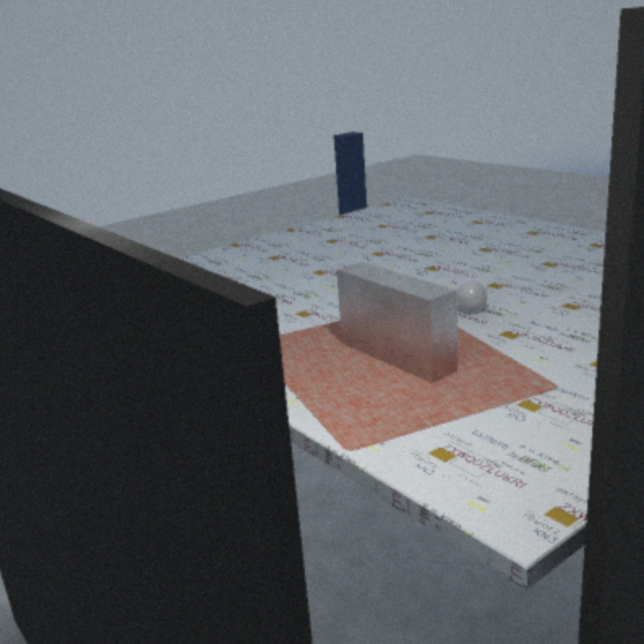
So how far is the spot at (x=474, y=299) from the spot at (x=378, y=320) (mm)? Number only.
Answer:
241
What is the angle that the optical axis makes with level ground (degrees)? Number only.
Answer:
22
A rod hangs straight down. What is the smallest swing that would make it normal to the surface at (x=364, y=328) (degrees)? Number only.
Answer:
90
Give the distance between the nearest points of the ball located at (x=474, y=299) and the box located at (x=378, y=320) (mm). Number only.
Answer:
173
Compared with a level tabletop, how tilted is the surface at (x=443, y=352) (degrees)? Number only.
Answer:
90
